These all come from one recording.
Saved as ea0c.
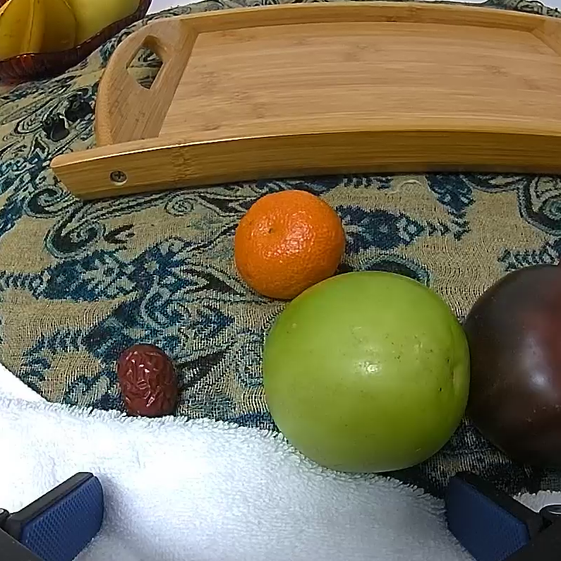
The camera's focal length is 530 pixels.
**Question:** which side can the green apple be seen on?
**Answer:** right

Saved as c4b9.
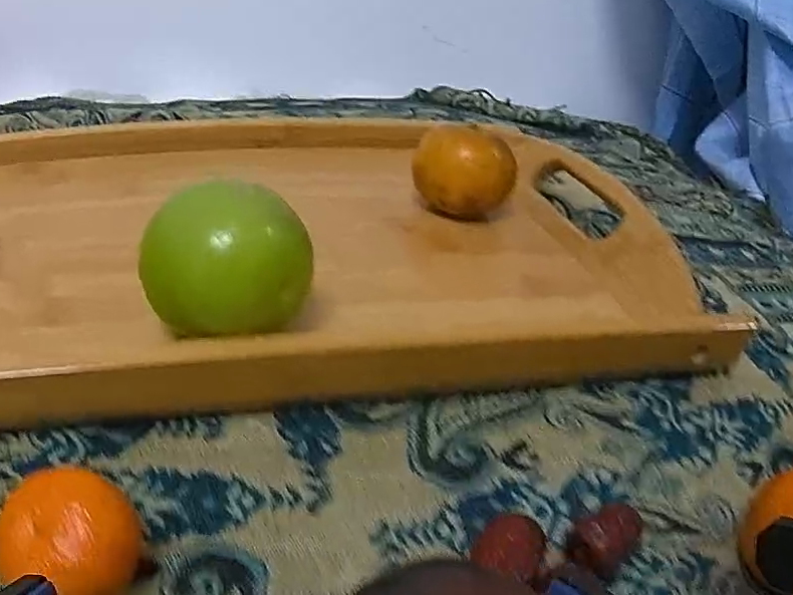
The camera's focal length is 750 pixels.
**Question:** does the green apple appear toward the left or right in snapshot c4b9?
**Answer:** left

